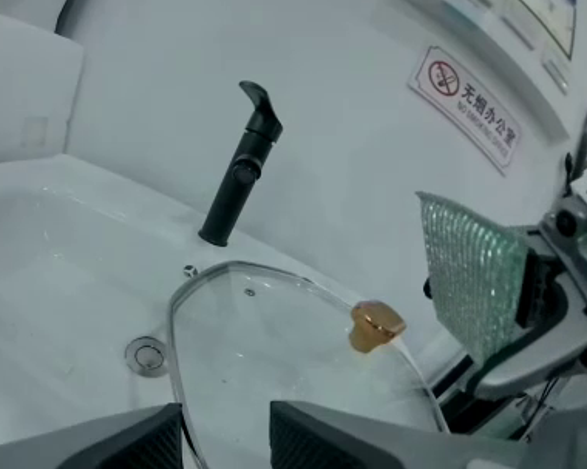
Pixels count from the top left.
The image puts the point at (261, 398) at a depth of 0.251 m.
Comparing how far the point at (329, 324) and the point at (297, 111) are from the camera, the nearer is the point at (329, 324).
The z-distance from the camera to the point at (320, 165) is 0.405 m.
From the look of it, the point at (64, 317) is 0.179 m from the camera.
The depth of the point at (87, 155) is 0.359 m.
